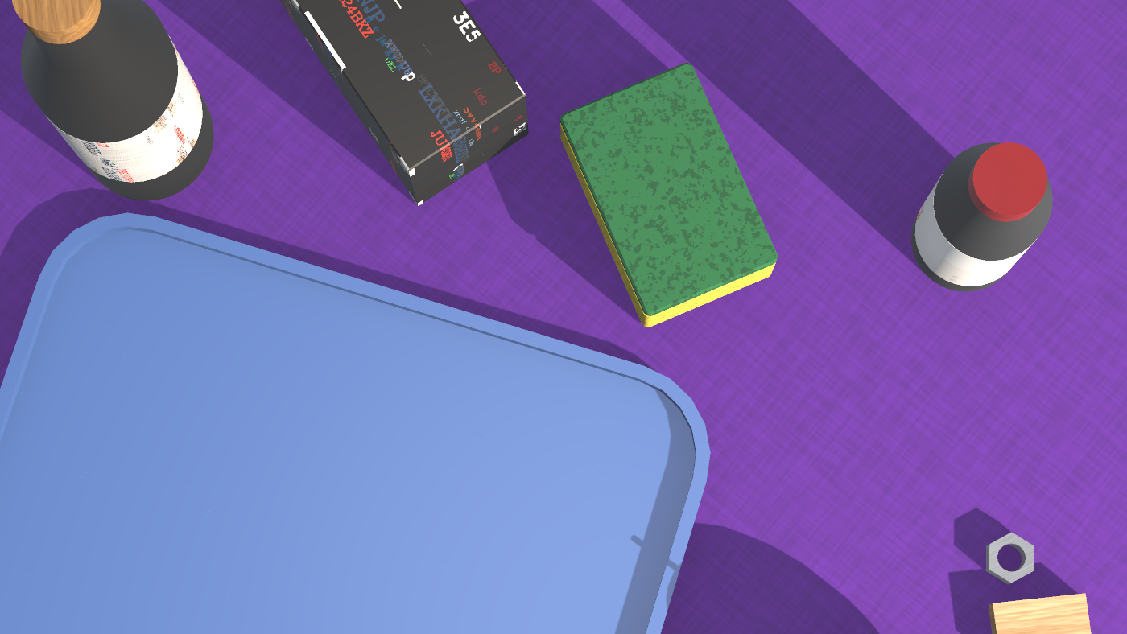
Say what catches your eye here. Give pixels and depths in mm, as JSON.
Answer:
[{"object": "nut", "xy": [1024, 552], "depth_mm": 1187}, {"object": "bottle", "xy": [117, 93], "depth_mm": 1070}]

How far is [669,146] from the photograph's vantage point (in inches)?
46.77

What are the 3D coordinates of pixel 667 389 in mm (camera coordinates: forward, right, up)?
(1198, 46, -32)

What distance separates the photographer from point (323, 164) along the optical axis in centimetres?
122.6

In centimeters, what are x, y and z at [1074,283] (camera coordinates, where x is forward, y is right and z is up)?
(121.6, 22.9, 1.5)

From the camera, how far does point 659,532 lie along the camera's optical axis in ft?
3.92

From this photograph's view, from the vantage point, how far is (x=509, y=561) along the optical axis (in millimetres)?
1193

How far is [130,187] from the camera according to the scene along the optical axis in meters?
1.20

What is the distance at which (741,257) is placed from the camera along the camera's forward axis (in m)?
1.18

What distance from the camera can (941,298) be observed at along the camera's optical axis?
121.5 cm

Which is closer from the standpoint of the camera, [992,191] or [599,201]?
[992,191]

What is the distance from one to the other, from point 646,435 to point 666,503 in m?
0.03

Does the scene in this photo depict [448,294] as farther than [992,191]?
Yes

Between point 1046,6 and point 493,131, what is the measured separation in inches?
10.39

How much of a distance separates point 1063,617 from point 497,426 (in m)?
0.26

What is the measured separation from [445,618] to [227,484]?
0.11 m

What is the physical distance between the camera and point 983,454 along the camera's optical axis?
47.39 inches
